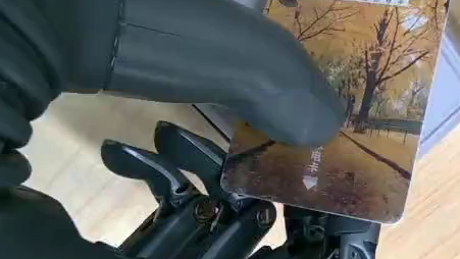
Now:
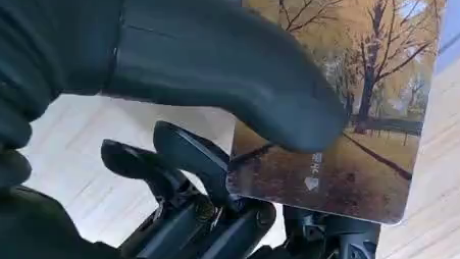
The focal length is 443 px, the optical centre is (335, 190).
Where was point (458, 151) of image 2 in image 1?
[436, 215]
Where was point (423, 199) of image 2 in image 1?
out of view
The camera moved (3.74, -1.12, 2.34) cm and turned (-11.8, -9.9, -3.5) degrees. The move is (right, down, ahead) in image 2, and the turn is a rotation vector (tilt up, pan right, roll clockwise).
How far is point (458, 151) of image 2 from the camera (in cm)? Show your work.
Match in image 1: (436, 215)
Lens distortion: small
Without the rotation = (436, 215) rotated by (11.8, 9.9, 3.5) degrees = (523, 131)
Disparity in x = 523 − 458 = 65 px
Pixels from centre = 523 − 335 = 188 px
Depth = (focal length × move right − pixels from centre × move ahead) ÷ disparity = (443 × 3.74 − 188 × 2.34) ÷ 65 = (1656.82 − 439.92) ÷ 65 = 1216.9 ÷ 65 = 18.7 cm
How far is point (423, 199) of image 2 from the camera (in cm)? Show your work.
Match in image 1: out of view, so can't triangulate
Depth ≈ 20.0 cm
